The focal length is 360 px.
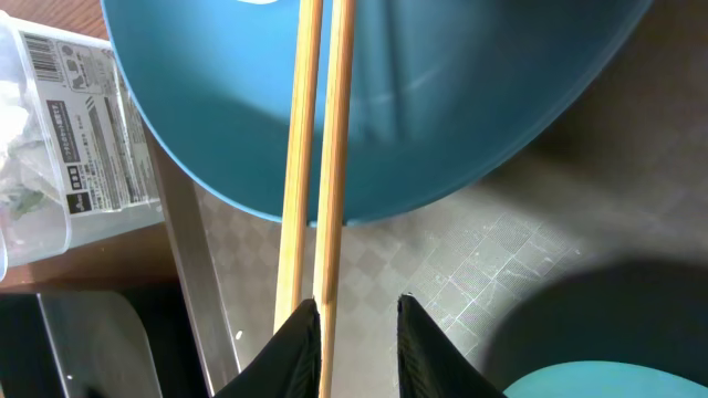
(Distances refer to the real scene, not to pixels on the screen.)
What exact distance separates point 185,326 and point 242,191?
0.13 m

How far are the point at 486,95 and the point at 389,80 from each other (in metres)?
0.04

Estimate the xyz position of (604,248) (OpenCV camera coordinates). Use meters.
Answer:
(0.087, 0.017, 0.122)

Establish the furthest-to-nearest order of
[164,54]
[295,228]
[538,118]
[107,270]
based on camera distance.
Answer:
1. [107,270]
2. [164,54]
3. [295,228]
4. [538,118]

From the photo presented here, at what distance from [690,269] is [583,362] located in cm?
4.5

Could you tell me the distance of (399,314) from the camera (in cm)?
8.6

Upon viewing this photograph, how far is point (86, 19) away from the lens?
0.799 feet

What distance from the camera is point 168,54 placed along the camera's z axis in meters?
0.17

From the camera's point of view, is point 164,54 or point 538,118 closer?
point 538,118

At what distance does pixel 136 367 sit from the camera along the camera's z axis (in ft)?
0.95

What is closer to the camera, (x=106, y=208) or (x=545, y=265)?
(x=545, y=265)

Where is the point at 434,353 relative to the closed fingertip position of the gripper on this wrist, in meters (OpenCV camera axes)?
(0.016, -0.006, -0.027)

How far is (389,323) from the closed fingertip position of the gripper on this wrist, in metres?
0.08

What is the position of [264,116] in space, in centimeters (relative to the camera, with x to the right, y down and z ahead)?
(-4.0, -3.7, 16.6)

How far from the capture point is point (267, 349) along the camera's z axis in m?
0.07

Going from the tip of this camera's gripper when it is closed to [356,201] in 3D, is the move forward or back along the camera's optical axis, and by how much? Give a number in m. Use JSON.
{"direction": "forward", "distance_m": 0.022}

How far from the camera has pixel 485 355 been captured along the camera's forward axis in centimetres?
14.8

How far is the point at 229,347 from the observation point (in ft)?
0.74

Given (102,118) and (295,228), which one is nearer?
(295,228)

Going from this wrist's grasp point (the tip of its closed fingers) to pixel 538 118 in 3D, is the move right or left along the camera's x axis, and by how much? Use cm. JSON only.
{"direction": "right", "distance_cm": 4.3}

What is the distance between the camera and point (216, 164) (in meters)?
0.15

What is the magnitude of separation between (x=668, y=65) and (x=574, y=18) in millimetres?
42

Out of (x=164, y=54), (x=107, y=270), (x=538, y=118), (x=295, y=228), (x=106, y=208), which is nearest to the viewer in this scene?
(x=538, y=118)

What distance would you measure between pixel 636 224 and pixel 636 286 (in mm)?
21

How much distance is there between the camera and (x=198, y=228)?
21.9 cm

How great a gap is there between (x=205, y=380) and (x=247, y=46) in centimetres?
19.8

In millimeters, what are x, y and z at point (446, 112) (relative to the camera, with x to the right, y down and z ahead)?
(35, -32, 132)
